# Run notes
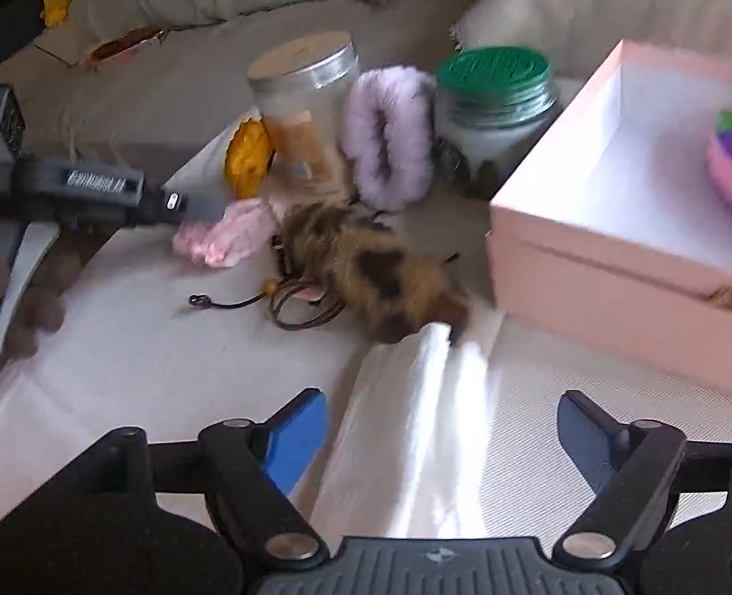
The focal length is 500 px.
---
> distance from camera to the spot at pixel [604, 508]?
6.1 centimetres.
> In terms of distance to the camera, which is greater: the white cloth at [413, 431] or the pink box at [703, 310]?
The white cloth.
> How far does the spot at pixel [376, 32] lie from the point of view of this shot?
75.6 centimetres.
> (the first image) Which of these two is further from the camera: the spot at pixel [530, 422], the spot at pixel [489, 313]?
The spot at pixel [489, 313].
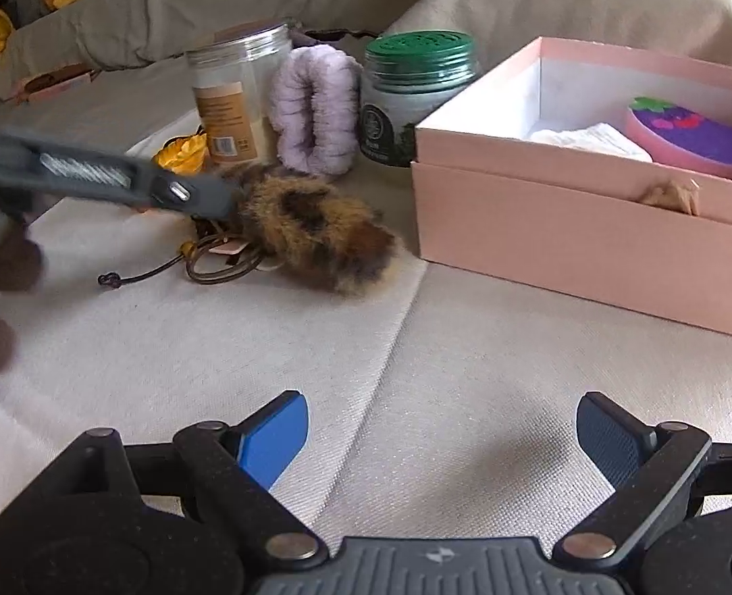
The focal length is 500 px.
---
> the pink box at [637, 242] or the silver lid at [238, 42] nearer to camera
The pink box.
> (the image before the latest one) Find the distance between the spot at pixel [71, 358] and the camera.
31.6 centimetres.
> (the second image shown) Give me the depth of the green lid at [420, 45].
26.2 centimetres.
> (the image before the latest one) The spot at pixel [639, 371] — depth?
19.6 centimetres.
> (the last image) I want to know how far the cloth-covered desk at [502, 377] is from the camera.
17.9 centimetres.
